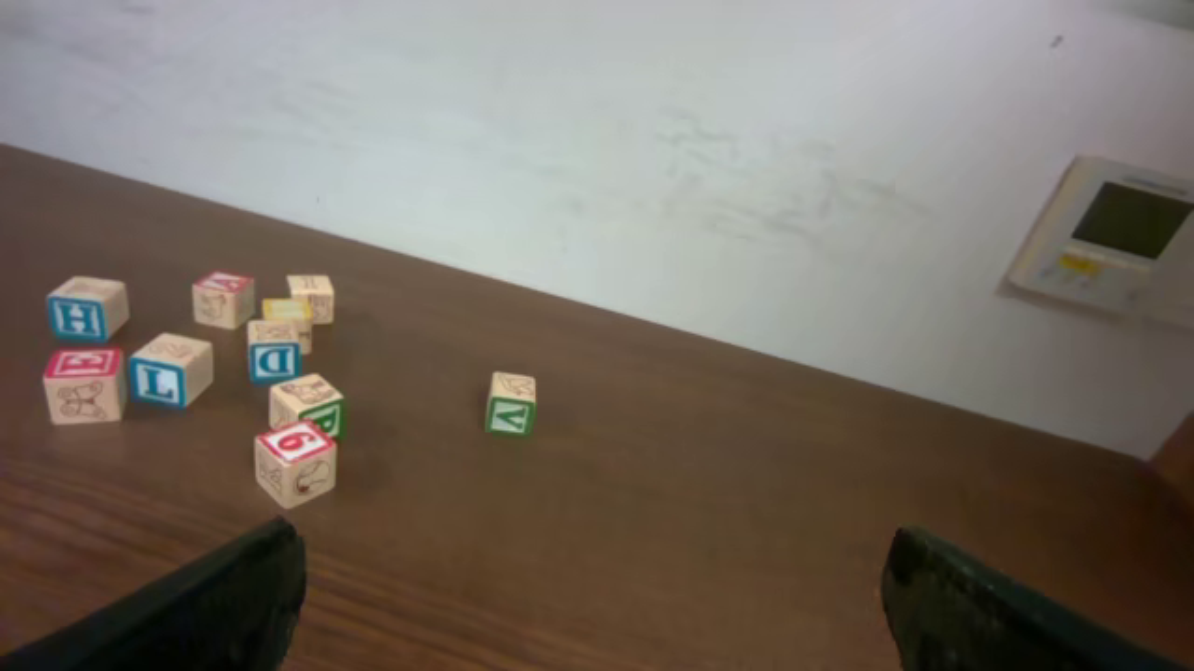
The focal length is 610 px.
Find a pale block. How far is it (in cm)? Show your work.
Pixel: (84, 371)
Opposite edges: (82, 351), (87, 422)
Size in the image = √((87 − 82)² + (422 − 351)²) = 71 px
Physical size ≈ 3.9 cm
Distance from the camera = focal length × physical size / size in the image = 610 × 3.9 / 71 = 33.5 cm
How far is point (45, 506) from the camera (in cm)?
28.2
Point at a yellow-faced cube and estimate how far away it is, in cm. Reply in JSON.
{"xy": [280, 308], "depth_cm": 42.6}
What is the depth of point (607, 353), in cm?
55.4
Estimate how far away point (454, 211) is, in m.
0.61
